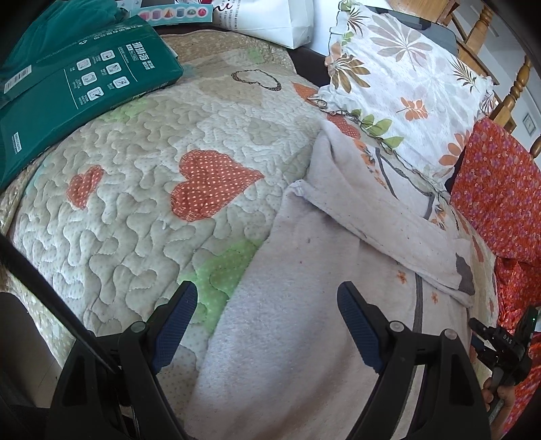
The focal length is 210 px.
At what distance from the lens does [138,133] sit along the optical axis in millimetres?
183

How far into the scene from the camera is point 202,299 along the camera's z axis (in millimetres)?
134

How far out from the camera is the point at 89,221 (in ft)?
0.41

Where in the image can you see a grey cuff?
[464,275]

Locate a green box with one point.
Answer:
[68, 92]

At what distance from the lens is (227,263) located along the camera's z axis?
152mm

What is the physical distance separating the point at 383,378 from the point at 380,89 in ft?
1.68

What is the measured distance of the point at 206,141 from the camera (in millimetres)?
218

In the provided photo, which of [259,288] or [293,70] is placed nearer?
[259,288]

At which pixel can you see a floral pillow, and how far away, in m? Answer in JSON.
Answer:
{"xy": [406, 85], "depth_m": 0.316}

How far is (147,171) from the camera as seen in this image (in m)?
0.17

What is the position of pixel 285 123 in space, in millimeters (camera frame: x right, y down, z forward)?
(27, -161, 295)

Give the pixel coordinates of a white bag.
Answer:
(271, 21)

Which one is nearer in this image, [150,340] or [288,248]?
[150,340]

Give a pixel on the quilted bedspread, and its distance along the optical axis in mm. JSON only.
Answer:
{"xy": [142, 190], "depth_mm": 158}

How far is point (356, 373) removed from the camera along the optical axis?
137mm

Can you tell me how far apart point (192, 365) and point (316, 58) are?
2.267ft

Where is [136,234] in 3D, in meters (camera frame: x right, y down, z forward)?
(-0.103, 0.006, 0.140)

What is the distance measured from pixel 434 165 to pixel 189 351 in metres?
0.58

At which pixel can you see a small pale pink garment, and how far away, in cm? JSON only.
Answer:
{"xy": [305, 339], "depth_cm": 14.2}

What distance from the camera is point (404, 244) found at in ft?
0.76

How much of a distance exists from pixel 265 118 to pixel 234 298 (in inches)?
10.10

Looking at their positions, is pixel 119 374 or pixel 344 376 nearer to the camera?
pixel 119 374
